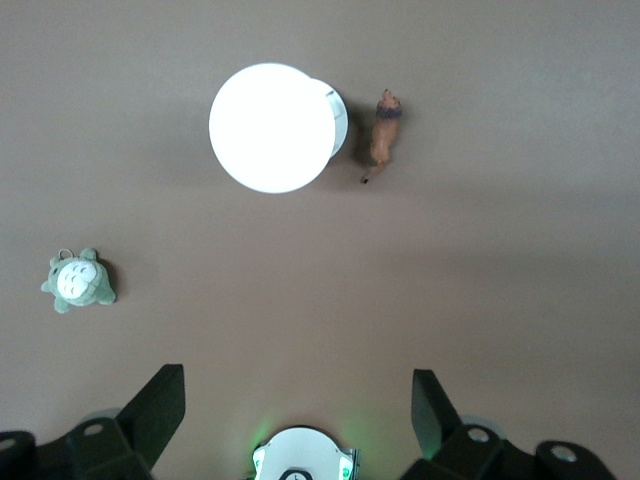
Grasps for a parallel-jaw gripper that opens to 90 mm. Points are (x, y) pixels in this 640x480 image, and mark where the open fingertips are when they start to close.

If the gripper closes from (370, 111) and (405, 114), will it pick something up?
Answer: Yes

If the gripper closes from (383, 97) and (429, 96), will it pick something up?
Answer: No

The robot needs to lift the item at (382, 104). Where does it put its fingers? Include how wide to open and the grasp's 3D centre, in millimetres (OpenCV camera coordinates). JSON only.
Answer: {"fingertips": [[366, 125], [403, 131]], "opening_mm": 50, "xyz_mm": [83, -155, 517]}

